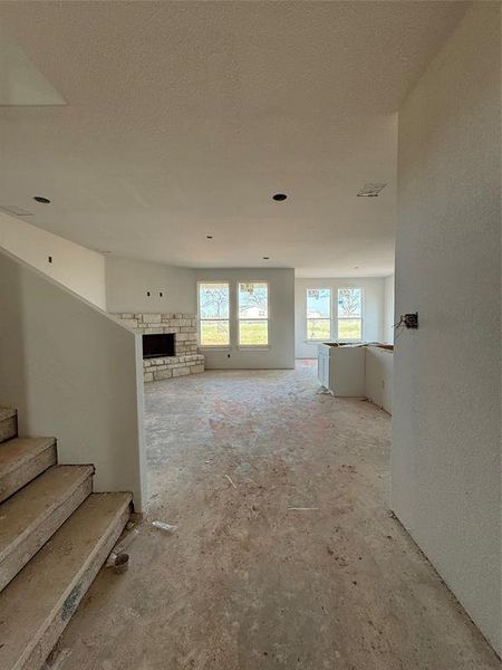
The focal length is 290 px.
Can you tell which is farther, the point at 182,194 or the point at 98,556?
the point at 182,194

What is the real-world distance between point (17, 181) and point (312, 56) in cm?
288

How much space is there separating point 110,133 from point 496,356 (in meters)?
2.58

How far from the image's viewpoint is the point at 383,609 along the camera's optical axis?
1280 millimetres

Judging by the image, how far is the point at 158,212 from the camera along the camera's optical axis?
3607 millimetres

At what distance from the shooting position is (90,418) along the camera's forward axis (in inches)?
72.9

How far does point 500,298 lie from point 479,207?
38cm

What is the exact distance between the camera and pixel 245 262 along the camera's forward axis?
268 inches

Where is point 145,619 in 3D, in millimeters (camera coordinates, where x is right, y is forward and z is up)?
(-449, 1241, -1209)

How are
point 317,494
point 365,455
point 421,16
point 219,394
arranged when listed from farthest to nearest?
point 219,394 > point 365,455 > point 317,494 > point 421,16

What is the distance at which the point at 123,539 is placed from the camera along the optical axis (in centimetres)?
168

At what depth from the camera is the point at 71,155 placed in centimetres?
233

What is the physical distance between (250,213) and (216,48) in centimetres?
226

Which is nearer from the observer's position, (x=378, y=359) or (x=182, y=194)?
(x=182, y=194)

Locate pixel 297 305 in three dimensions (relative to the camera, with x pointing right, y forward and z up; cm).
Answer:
(153, 961, 97)

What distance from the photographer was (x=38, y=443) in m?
1.76

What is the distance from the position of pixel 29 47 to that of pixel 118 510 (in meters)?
2.43

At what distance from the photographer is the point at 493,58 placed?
107 centimetres

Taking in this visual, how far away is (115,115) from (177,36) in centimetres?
75

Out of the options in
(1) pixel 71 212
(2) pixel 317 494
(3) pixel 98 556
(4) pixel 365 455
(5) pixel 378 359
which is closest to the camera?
(3) pixel 98 556

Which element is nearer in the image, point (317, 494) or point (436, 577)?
point (436, 577)

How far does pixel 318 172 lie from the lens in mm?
2588

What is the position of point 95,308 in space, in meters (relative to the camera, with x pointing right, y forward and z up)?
(-0.99, 1.86, 0.17)
